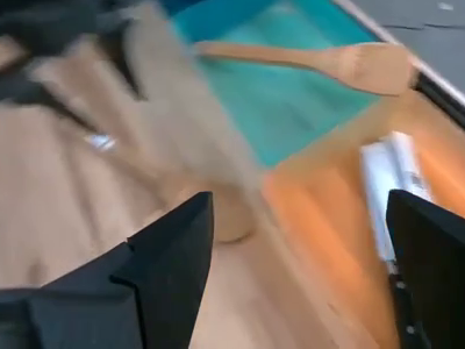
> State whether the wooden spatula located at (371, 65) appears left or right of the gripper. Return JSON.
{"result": "right"}
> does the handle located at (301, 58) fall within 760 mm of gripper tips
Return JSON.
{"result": true}
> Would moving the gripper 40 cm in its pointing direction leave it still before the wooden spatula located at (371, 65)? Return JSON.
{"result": false}
